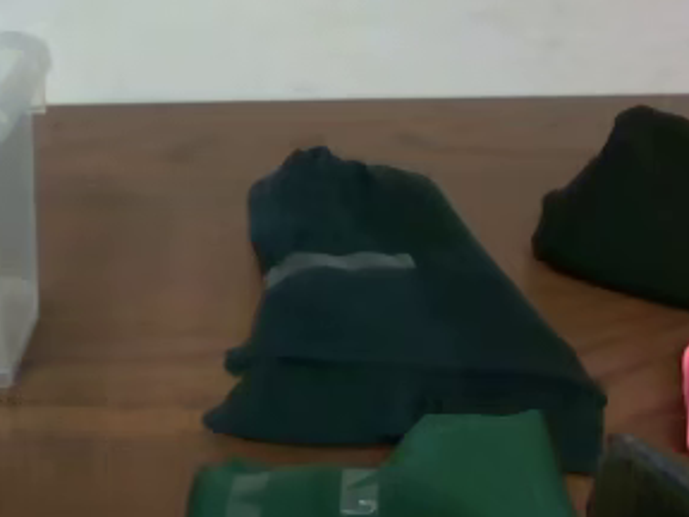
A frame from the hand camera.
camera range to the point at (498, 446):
25.8 cm
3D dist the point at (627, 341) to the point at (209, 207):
23.9 cm
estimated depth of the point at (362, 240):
38.8 cm
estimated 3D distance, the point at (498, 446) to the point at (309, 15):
41.0 cm
